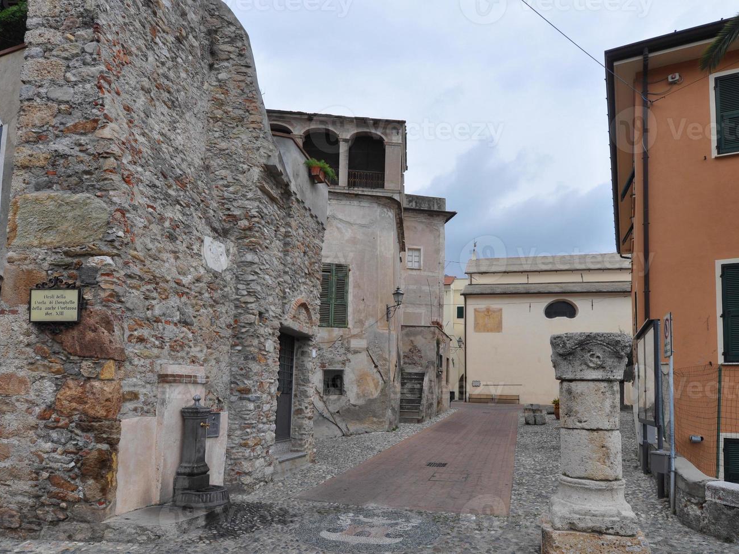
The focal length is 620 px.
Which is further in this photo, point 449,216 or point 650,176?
point 449,216

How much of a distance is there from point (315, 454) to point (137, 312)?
640 centimetres

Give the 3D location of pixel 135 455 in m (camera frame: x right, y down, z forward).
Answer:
(-2.38, 1.82, 6.34)

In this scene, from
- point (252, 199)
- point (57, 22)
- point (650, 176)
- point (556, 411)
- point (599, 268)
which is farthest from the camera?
point (599, 268)

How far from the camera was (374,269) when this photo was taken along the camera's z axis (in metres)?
17.6

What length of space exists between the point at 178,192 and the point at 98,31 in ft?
6.51

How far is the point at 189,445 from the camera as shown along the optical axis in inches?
281

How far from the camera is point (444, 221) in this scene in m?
27.3

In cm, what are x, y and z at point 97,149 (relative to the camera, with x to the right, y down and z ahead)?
(-272, -128, 625)

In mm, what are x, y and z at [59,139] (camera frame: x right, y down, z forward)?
(-3135, -1385, 6307)

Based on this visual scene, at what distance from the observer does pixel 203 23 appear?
28.6 feet

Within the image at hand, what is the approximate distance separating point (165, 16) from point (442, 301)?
21643 millimetres

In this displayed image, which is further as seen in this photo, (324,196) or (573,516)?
(324,196)

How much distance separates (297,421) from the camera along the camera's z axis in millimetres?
10923

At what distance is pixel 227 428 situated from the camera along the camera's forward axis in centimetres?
841

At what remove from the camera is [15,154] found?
633 centimetres

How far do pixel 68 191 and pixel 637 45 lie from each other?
364 inches

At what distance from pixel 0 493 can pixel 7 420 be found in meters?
0.68

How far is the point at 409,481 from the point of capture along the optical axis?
9.49 meters

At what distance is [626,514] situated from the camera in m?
5.48

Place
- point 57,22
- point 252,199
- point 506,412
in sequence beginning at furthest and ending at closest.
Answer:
point 506,412 → point 252,199 → point 57,22

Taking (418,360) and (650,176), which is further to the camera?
(418,360)

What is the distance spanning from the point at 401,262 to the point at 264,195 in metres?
15.1
